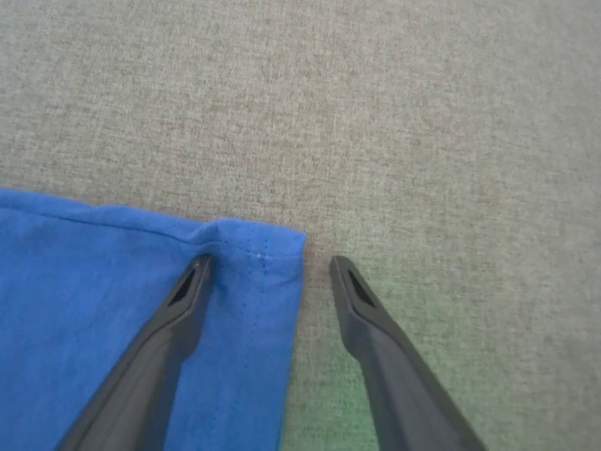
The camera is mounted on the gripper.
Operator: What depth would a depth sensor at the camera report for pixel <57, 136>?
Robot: Judging by eye, pixel <57, 136> is 9.9 cm from the camera.
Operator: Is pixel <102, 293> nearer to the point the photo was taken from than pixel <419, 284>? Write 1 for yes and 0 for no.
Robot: 1
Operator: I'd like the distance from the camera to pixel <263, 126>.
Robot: Seen from the camera, pixel <263, 126> lies at a depth of 11.4 cm.
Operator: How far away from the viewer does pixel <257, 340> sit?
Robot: The distance between the lens and pixel <257, 340> is 9.3 cm.
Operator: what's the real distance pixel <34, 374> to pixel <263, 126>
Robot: The distance separating pixel <34, 374> and pixel <263, 126> is roughly 10.6 cm.
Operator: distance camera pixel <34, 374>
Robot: The estimated depth of pixel <34, 374> from the camera is 7.8 cm.
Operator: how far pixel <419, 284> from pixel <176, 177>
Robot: The distance separating pixel <419, 284> and pixel <176, 177> is roughly 9.1 cm.
